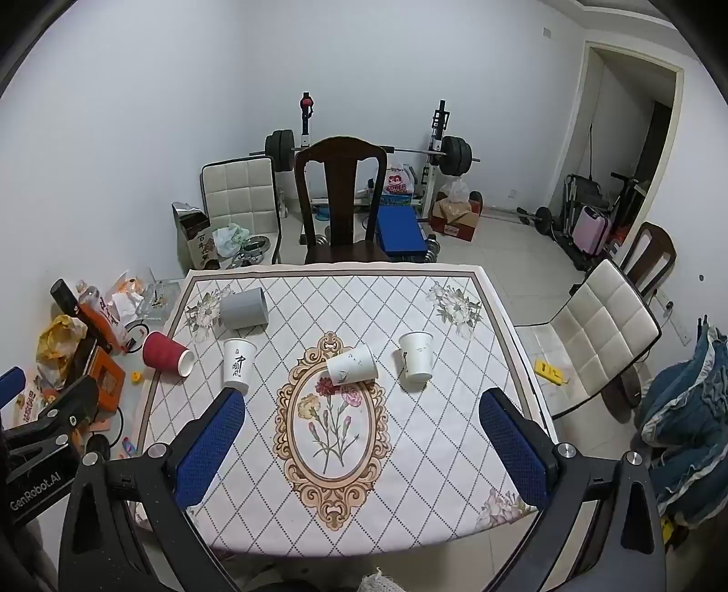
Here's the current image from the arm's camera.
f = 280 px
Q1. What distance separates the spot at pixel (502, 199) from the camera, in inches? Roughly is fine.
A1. 101 in.

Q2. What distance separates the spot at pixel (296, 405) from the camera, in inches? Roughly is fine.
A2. 20 in.

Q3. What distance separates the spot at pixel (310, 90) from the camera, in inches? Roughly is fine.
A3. 65 in.

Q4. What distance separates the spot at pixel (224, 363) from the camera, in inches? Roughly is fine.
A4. 20 in.

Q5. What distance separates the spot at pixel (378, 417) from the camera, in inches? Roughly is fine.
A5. 20 in.

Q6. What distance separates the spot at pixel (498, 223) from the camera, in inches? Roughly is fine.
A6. 101 in.

